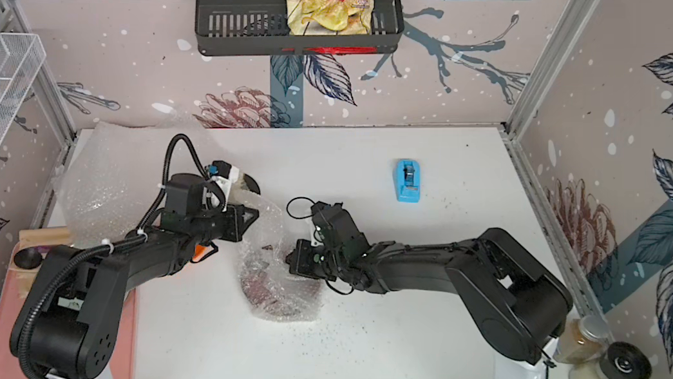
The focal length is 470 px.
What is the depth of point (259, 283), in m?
0.932
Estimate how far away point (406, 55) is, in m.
1.111
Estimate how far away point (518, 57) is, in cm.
110.2
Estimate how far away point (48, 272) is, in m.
0.515
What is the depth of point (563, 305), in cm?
52.8
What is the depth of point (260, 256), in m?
0.930
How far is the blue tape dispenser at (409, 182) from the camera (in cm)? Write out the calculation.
Physical size ≈ 11.2 cm
Edge pixels: (409, 158), (409, 205)
Size in the image = 205 - 158 = 47 px
Distance from the camera = focal length * physical size / size in the image = 470 * 11.2 / 47 = 112.0 cm
